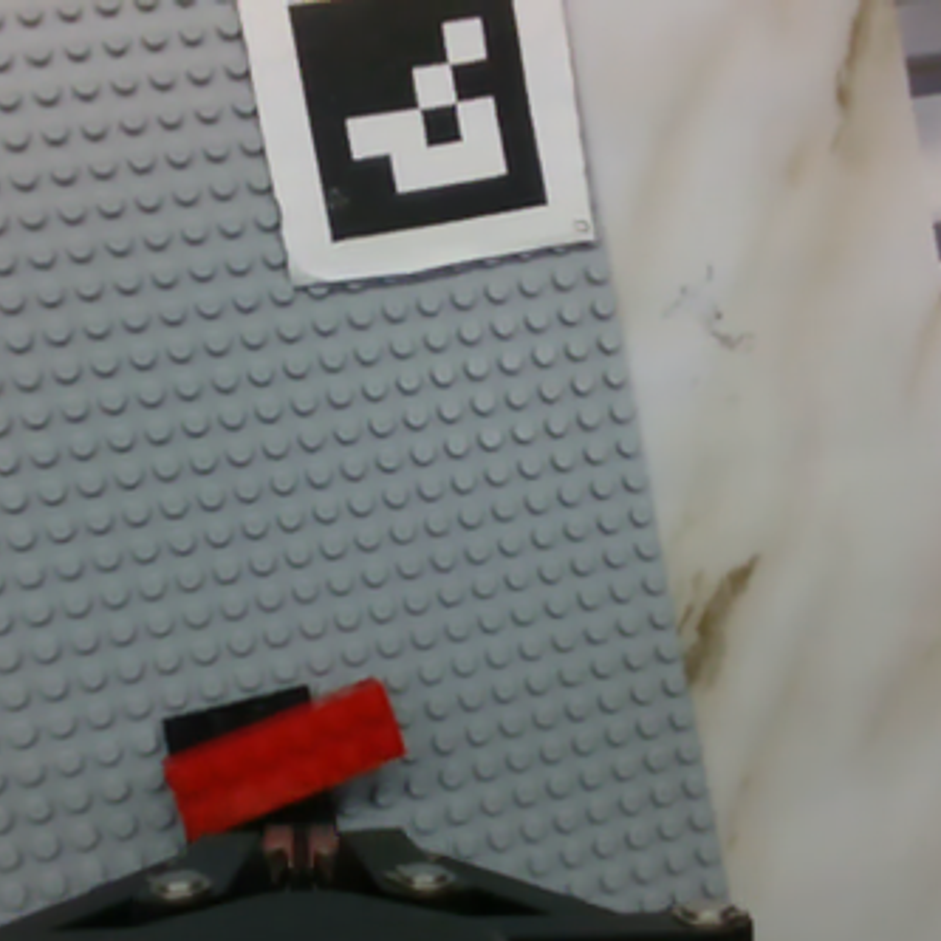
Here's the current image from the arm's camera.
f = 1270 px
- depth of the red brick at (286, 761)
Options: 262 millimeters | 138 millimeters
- 262 millimeters
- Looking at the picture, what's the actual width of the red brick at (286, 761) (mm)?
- 18 millimeters
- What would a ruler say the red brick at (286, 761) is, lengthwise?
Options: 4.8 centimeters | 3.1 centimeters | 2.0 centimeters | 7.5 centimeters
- 4.8 centimeters
